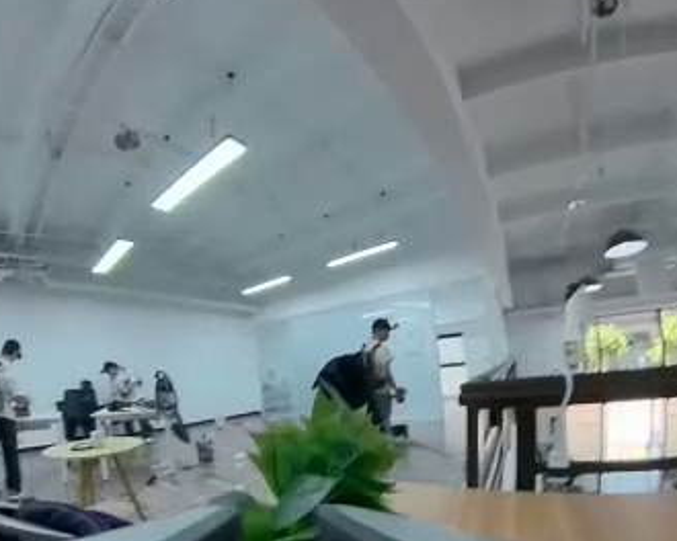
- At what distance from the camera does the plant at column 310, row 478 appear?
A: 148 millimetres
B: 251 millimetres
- B: 251 millimetres
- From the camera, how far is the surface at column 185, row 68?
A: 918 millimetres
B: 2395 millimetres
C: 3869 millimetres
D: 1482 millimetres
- B: 2395 millimetres
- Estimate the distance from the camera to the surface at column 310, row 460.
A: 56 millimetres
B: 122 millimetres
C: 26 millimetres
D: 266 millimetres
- D: 266 millimetres
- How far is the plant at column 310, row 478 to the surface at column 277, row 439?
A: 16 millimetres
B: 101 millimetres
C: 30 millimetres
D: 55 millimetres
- D: 55 millimetres
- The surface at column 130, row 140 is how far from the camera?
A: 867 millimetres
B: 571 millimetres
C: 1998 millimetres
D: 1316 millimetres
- C: 1998 millimetres
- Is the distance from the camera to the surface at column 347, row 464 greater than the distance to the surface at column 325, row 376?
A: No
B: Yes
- A: No
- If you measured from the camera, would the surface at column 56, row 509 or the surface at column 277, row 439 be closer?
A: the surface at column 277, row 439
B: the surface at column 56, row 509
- B: the surface at column 56, row 509
